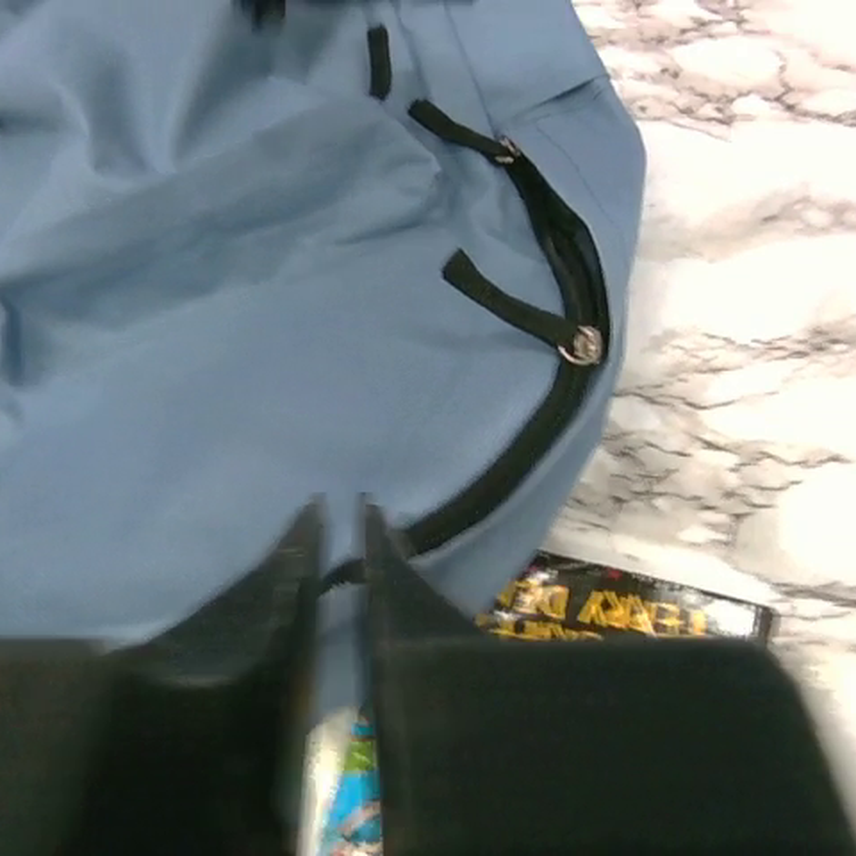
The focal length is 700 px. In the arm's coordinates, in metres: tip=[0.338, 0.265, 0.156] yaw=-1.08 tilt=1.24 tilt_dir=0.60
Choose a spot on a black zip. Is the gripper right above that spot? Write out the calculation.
Black zip: at (559, 387)
Going straight down, the gripper lands at: (467, 599)
Gap right in the picture ~ 0.045 m
Gap up in the picture ~ 0.063 m
Picture right, in the arm's axes = (cos(yaw), sin(yaw)) = (cos(-1.08), sin(-1.08)) = (0.471, -0.882)
Picture up, in the arm's axes = (-sin(yaw), cos(yaw)) = (0.882, 0.471)
Move = gap right * picture right + gap up * picture up = 0.045 * (0.471, -0.882) + 0.063 * (0.882, 0.471) = (0.077, -0.010) m
New position = tip + move = (0.338, 0.265) + (0.077, -0.010) = (0.415, 0.255) m
Length of the move = sqrt(0.077**2 + (-0.010)**2) = 0.078 m
Lined up (within 0.02 m)? 0.078 >= 0.02, so no
